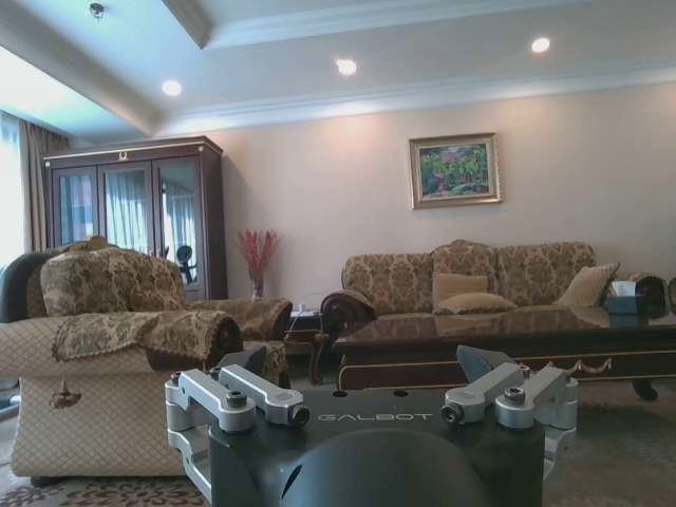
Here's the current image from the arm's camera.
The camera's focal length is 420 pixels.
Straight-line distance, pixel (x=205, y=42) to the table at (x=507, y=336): 2.9 metres.
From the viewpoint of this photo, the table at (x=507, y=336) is 1.6 metres away.
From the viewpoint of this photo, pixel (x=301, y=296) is 3.9 metres away.
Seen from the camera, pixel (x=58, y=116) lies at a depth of 3.6 metres.
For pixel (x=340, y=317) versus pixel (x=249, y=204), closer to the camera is pixel (x=340, y=317).
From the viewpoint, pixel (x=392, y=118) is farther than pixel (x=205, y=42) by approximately 0.9 metres.
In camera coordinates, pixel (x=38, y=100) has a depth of 3.3 metres.
